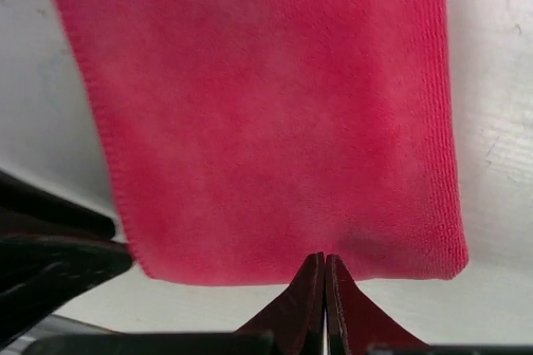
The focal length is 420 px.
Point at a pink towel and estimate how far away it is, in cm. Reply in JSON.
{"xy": [270, 89], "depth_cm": 14.9}
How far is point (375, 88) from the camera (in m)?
0.141
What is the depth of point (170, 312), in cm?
23.3
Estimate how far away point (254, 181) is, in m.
0.165
